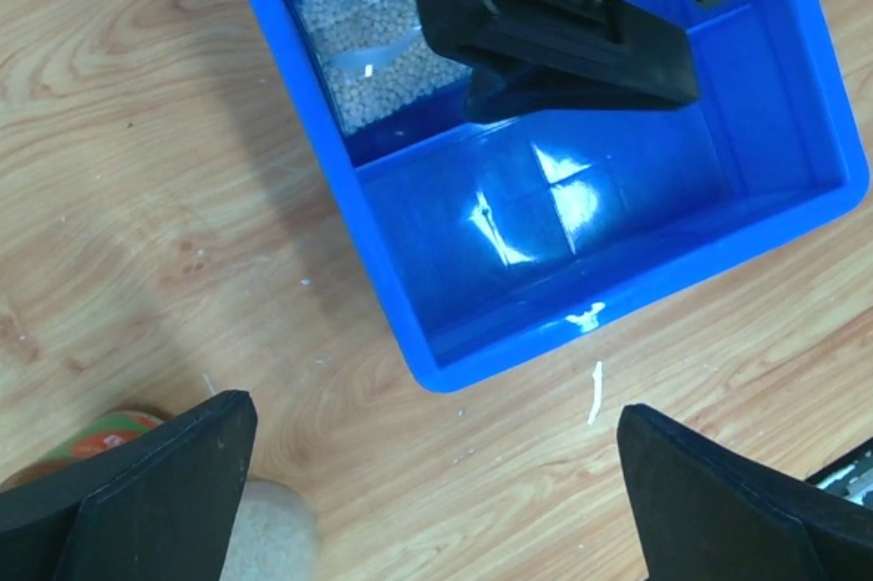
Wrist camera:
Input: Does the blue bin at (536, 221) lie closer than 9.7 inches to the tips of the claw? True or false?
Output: true
